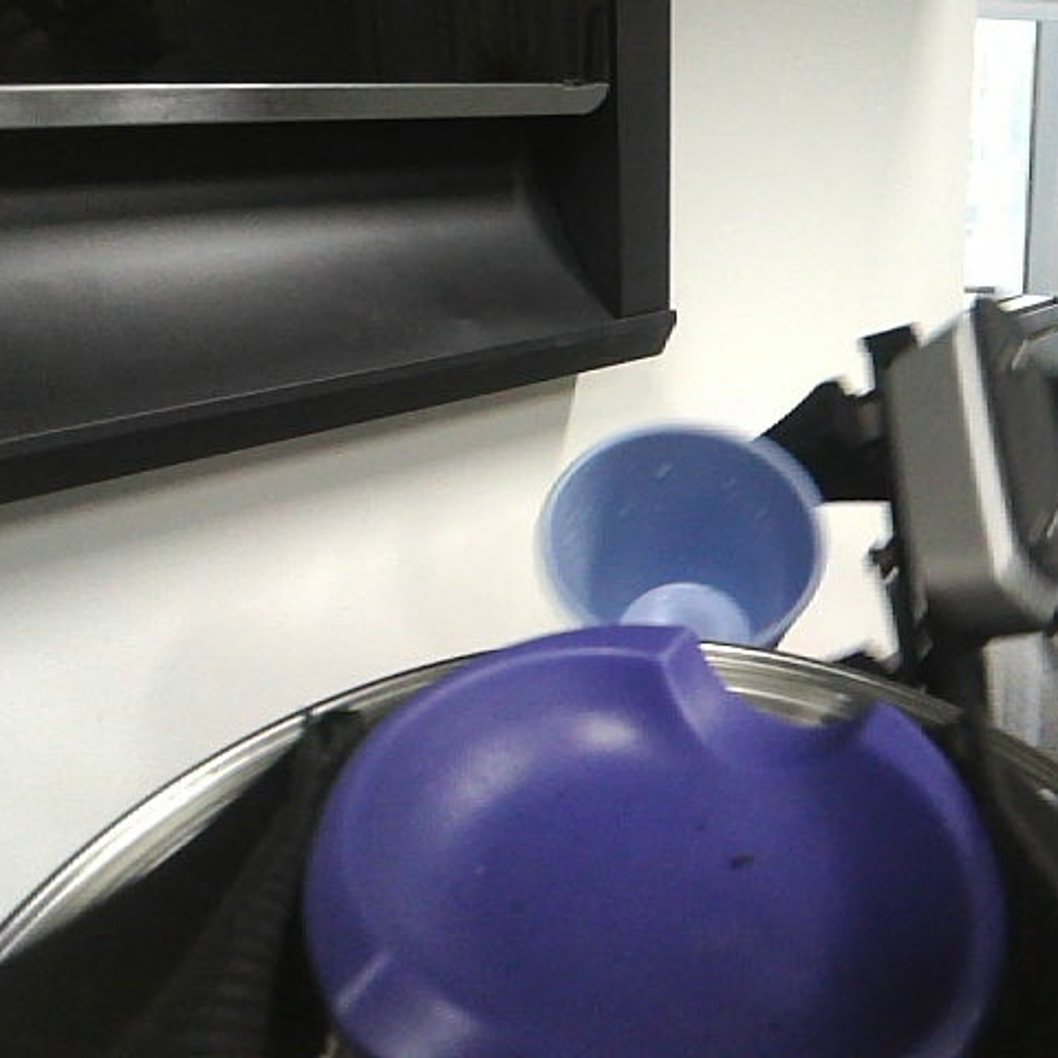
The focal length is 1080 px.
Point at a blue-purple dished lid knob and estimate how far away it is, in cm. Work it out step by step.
Pixel: (576, 854)
Edge pixels: (316, 841), (986, 841)
Span in the image = 986 − 316 = 670 px
Physical span ≈ 5.0 cm
Distance = focal length × physical span / span in the image = 1080 × 5.0 / 670 = 8.1 cm
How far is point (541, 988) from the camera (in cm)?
7.9
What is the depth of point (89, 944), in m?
0.067
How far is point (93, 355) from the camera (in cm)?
38.2
